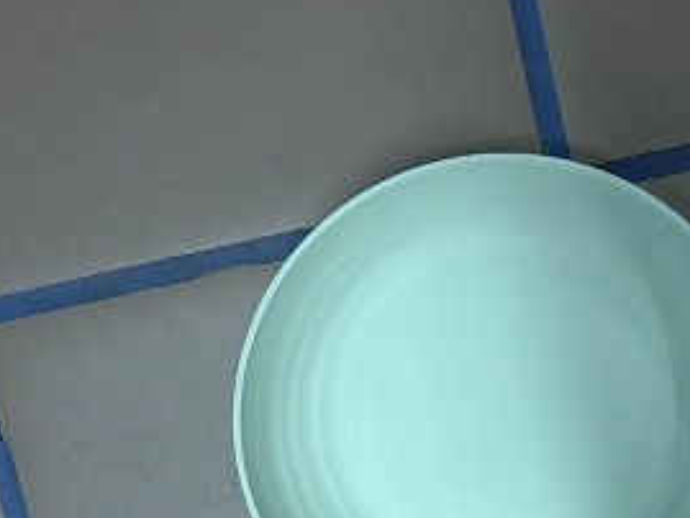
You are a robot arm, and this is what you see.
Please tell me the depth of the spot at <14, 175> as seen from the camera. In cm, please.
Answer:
48.1 centimetres.
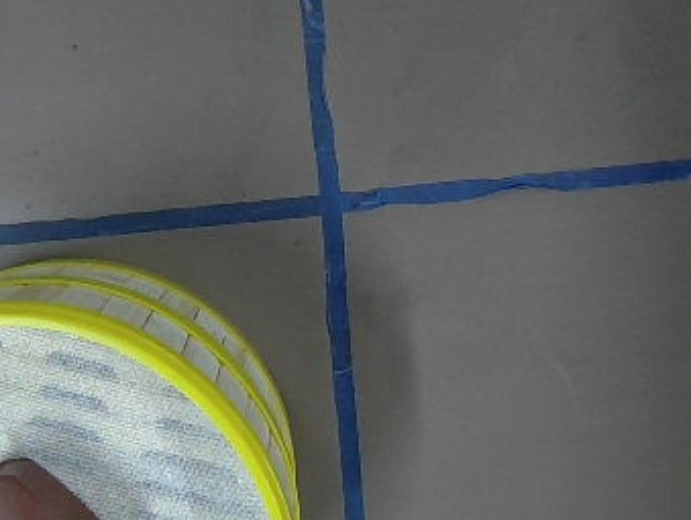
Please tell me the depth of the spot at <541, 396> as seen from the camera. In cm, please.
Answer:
48.2 centimetres.
